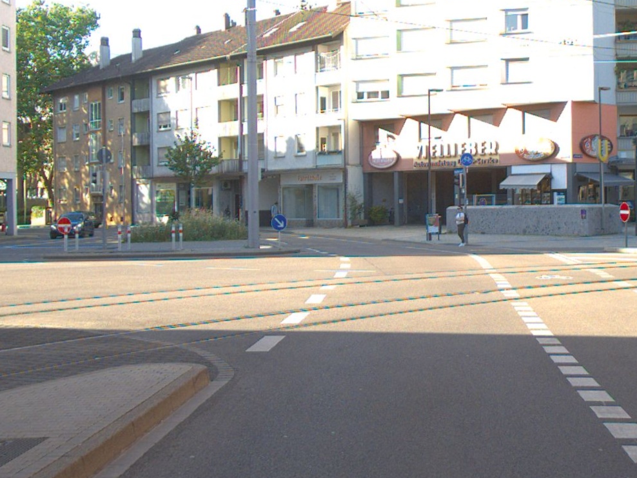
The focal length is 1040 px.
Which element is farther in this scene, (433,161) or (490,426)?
(433,161)

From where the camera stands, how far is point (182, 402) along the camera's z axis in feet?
27.0

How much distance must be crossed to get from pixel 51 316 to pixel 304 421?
8839 millimetres

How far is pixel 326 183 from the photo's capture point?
74.2 m

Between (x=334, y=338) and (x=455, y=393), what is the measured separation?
12.0 feet

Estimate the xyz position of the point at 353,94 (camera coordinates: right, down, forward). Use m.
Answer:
(2.36, -9.23, 69.87)

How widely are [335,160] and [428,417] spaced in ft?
214

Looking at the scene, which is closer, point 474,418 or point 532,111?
point 474,418

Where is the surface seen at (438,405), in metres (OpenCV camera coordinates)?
(0.94, 1.24, 8.16)

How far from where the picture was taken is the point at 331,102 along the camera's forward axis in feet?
245

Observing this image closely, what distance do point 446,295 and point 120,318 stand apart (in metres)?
5.57

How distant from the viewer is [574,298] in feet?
53.5

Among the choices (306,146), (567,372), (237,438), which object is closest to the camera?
(237,438)

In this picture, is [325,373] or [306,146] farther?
[306,146]

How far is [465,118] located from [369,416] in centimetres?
5826

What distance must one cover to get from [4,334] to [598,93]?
168 ft

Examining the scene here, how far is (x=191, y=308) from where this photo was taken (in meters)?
16.1

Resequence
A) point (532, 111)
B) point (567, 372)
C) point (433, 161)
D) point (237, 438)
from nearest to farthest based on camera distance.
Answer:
point (237, 438) → point (567, 372) → point (532, 111) → point (433, 161)

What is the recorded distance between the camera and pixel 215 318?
14748 mm

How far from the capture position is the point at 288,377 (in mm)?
9410

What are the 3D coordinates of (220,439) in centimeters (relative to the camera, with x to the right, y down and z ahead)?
(-63, 125, 697)

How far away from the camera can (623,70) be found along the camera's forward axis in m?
66.4

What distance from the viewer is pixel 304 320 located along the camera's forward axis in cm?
1412
